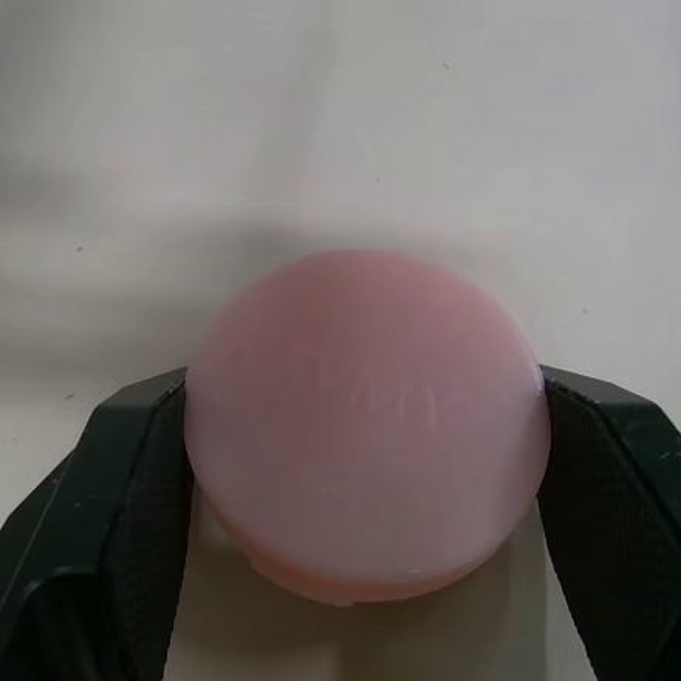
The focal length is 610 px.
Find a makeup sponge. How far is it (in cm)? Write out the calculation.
Position in the image: (366, 426)
Opposite edges: (288, 266), (447, 584)
Size in pixels = sqrt((447 - 288)^2 + (584 - 266)^2) = 356 px
Actual size ≈ 4.7 cm
Distance = focal length * actual size / size in pixels = 610 * 4.7 / 356 = 8.1 cm
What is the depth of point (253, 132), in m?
0.14
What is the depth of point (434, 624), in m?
0.09
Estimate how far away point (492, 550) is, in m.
0.07
